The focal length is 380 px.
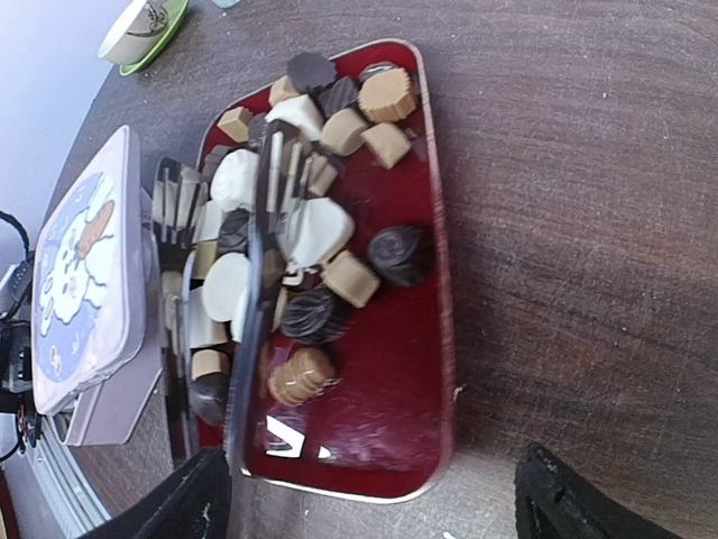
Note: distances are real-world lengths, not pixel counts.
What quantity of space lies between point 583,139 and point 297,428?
0.643 feet

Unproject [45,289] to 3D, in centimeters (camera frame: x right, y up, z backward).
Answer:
(-24.9, -1.7, -22.4)

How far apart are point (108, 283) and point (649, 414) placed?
0.262 meters

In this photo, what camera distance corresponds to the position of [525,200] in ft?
0.527

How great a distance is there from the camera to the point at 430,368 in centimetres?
15.6

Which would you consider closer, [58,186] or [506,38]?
[506,38]

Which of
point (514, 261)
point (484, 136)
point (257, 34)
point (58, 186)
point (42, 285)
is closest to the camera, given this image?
point (514, 261)

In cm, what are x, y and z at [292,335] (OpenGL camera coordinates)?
(-3.2, -3.0, -16.4)

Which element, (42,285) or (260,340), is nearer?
(260,340)

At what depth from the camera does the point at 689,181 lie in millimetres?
125

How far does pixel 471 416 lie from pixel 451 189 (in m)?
0.105

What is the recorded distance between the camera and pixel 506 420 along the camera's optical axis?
14.2cm

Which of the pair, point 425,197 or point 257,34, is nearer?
point 425,197

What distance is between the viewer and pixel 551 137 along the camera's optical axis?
0.527 ft

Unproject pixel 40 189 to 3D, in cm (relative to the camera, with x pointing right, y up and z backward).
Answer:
(-59.1, 14.2, -51.0)

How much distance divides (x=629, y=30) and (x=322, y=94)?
18.3 centimetres

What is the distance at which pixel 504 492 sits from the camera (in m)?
0.133

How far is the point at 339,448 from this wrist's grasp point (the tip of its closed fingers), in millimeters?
77

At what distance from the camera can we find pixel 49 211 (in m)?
0.493

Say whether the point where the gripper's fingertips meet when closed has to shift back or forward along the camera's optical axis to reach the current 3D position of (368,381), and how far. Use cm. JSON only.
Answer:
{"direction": "forward", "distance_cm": 7.3}

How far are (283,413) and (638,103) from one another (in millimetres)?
237

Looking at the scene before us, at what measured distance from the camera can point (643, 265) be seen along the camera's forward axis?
0.130 meters

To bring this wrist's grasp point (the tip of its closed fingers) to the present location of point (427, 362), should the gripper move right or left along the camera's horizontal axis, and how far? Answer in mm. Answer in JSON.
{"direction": "right", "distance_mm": 25}

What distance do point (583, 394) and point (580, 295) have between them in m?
0.041

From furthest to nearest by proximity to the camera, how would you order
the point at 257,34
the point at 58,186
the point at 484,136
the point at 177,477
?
the point at 58,186
the point at 257,34
the point at 484,136
the point at 177,477

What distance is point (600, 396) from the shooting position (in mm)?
127

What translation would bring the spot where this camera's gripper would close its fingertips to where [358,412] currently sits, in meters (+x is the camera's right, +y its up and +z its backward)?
(-0.004, -0.011, -0.071)
